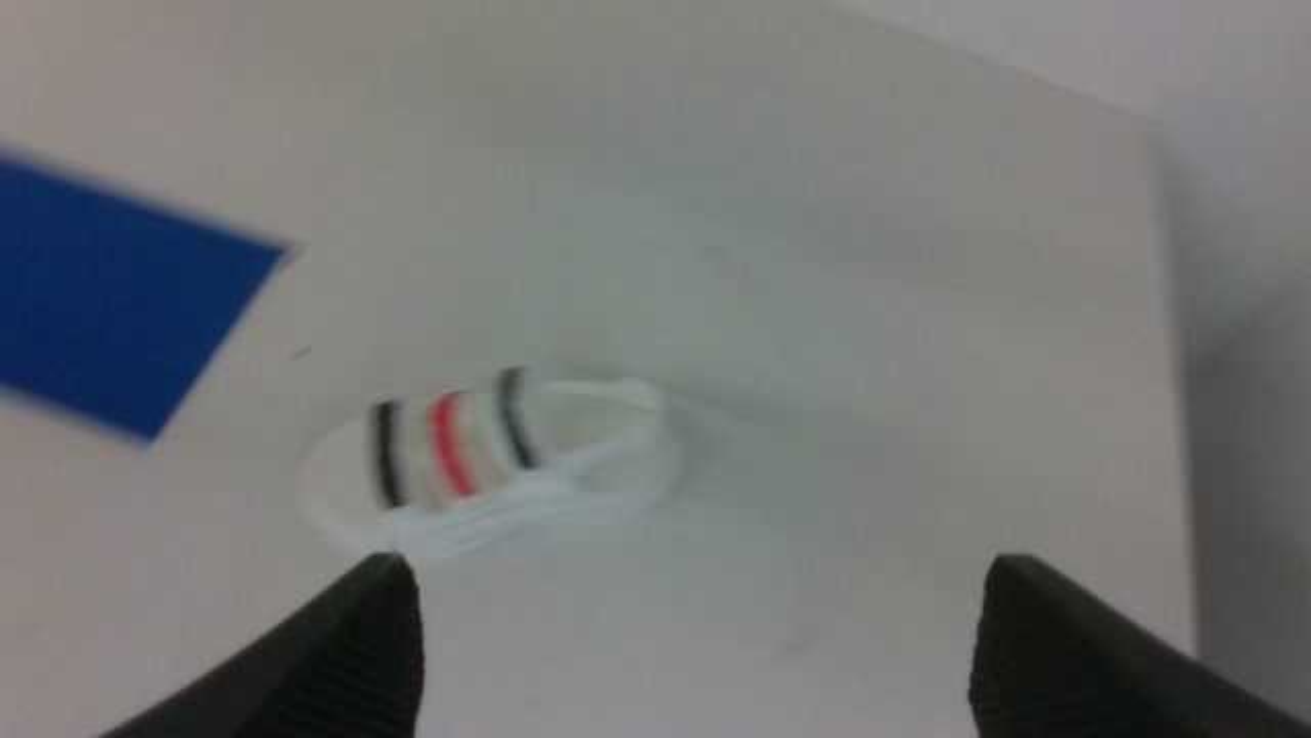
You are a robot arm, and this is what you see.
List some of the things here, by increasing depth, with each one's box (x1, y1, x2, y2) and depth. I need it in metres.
1. white striped slipper: [299, 367, 680, 562], 0.302 m
2. blue rectangular sheet: [0, 156, 283, 439], 0.356 m

